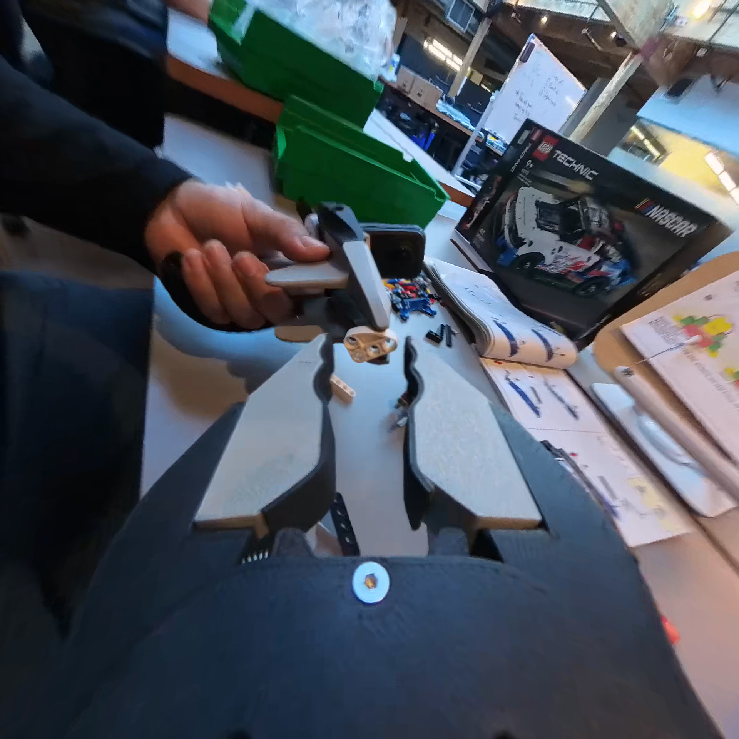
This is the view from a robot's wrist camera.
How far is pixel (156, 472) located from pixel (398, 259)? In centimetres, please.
23.8 centimetres
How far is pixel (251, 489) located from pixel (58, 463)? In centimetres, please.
25.2 centimetres
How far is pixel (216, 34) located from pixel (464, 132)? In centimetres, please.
308.6 centimetres
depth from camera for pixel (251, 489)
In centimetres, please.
6.8 centimetres
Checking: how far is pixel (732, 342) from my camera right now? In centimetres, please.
39.7 centimetres
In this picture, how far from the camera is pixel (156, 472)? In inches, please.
7.2 inches
